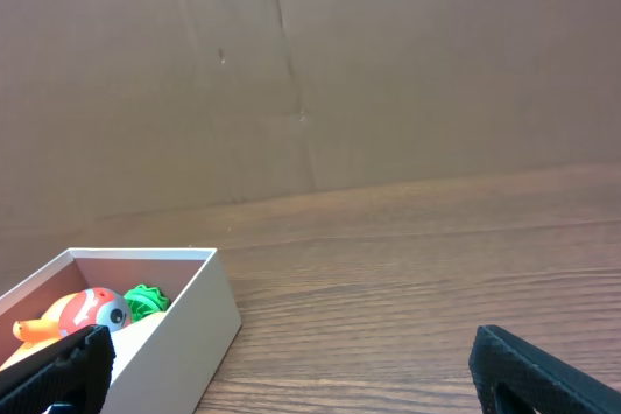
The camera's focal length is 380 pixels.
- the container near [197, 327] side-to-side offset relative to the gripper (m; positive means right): -0.072
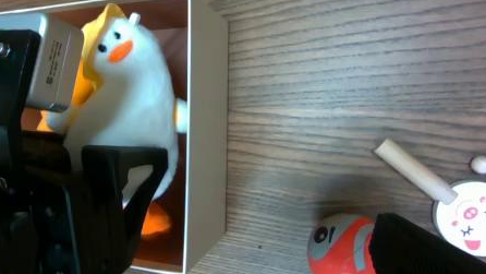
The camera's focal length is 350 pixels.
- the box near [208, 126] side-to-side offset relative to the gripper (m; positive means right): 0.007
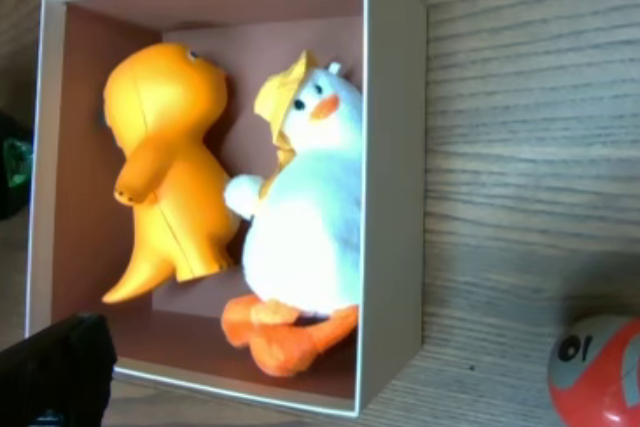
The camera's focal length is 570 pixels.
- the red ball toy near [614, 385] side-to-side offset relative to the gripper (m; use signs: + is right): 0.095
